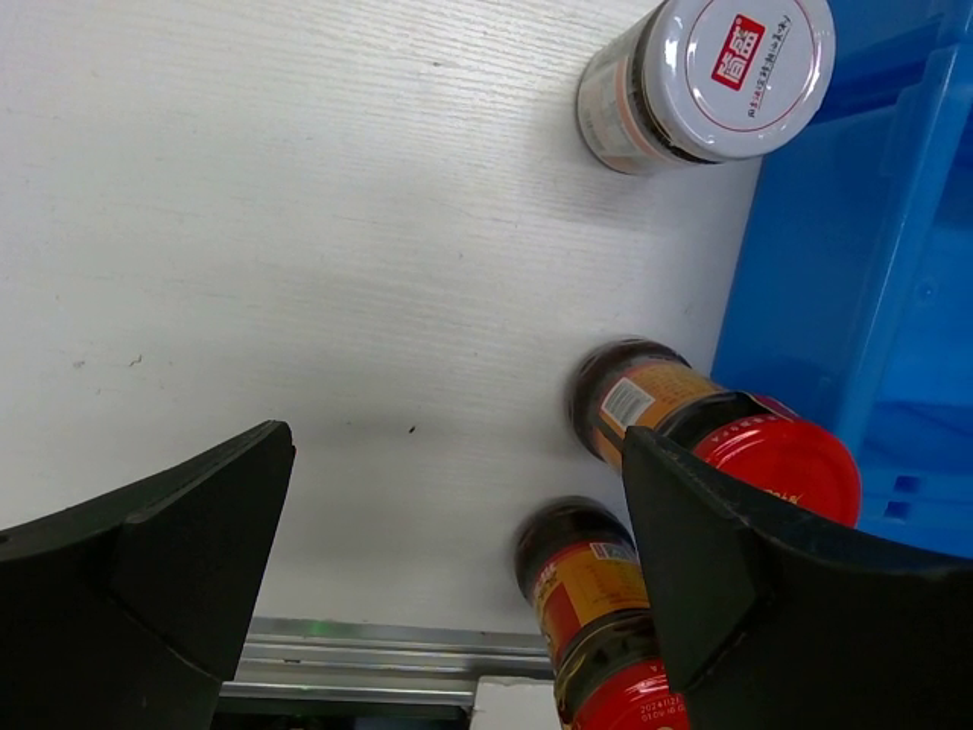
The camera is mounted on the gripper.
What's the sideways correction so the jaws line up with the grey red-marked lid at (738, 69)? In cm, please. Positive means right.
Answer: 9.0
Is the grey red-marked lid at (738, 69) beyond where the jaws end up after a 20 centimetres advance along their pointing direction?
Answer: no
